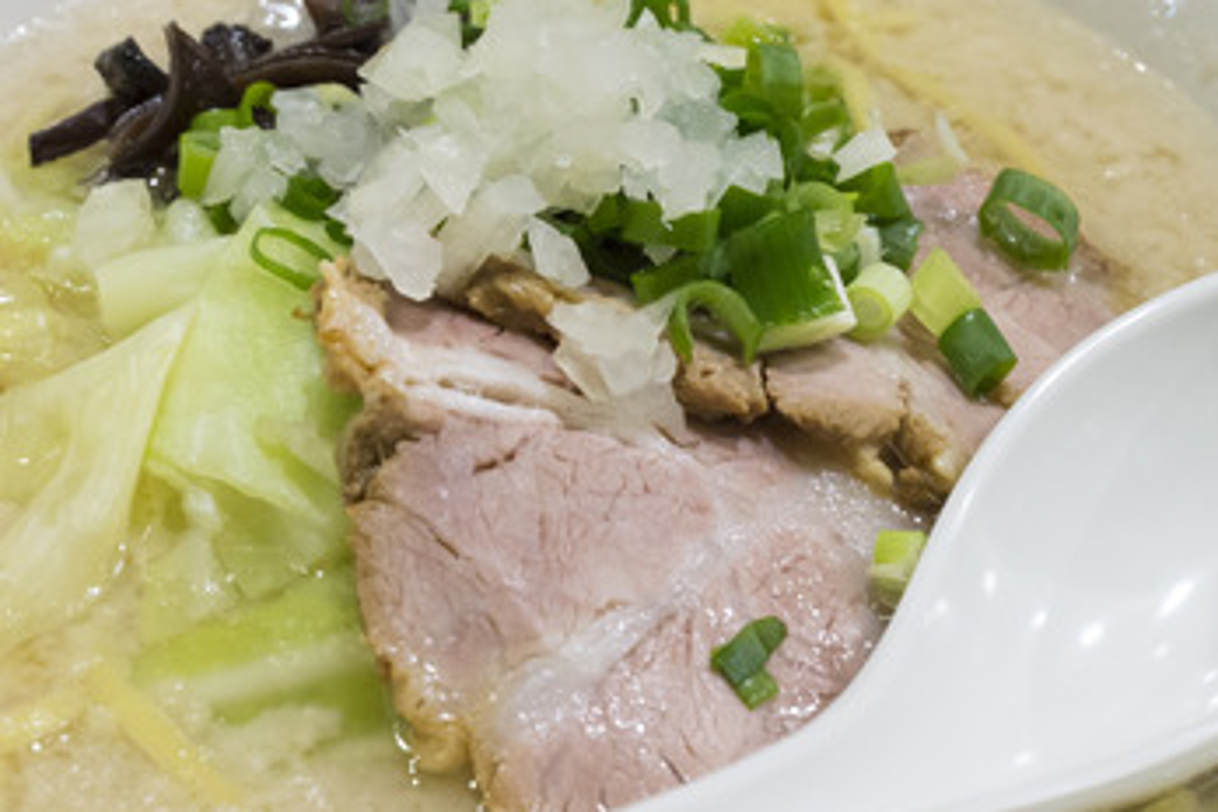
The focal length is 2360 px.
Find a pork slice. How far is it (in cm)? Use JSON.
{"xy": [579, 572], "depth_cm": 23.4}
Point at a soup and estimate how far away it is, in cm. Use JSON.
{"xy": [309, 733], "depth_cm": 23.7}
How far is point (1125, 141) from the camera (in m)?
0.298
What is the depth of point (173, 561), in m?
0.247
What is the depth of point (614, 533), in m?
0.236
